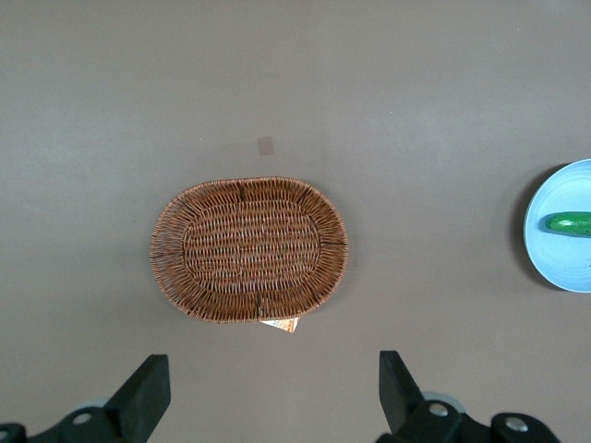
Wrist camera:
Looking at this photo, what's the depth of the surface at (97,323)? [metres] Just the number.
0.594
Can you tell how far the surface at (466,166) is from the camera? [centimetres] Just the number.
58.2
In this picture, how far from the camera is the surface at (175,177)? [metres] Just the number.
0.571
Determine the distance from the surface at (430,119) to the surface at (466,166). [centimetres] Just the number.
9.8
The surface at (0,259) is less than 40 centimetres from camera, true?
no
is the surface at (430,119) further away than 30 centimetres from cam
yes
